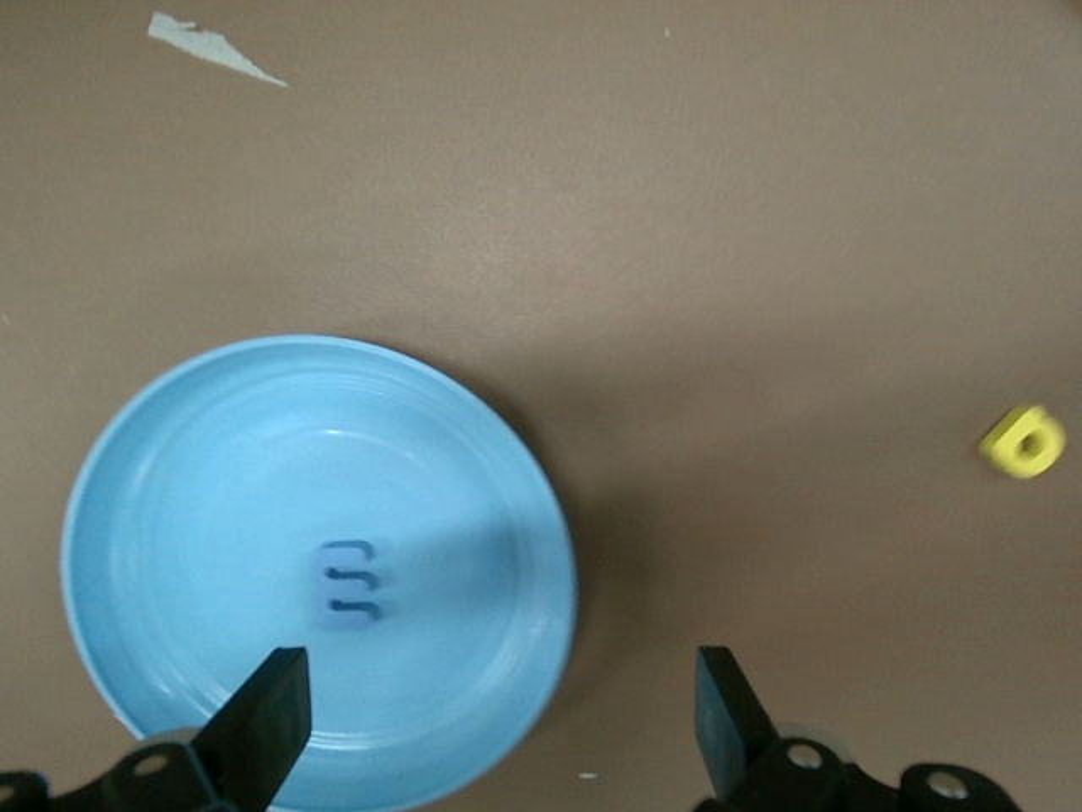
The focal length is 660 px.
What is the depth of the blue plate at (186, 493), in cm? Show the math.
Physical size ≈ 19.9 cm
Edges: (93, 448), (549, 696)
Size in pixels = √((549 - 93)² + (696 - 448)²) = 519 px
Depth = focal length × physical size / size in pixels = 660 × 19.9 / 519 = 25.3 cm
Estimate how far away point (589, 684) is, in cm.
28.7
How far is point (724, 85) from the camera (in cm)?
25.1
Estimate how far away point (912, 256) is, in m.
0.261
